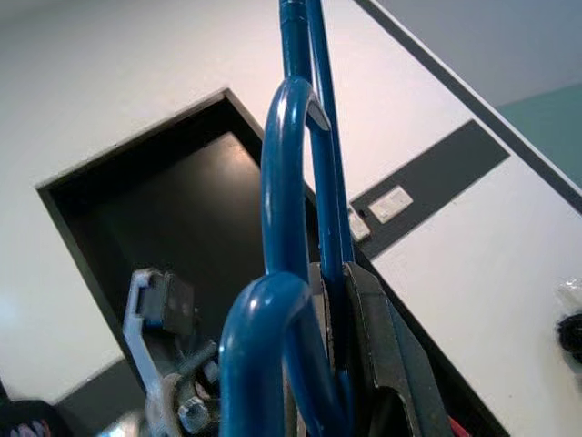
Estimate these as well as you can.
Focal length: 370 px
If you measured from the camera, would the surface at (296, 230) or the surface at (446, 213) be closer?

The surface at (296, 230).

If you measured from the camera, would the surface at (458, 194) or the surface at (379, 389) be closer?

The surface at (379, 389).

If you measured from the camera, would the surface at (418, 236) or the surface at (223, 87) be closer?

The surface at (418, 236).

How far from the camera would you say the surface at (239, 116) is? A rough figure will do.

I'd say 5 feet.

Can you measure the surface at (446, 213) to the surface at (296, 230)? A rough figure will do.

Just about 4 feet.

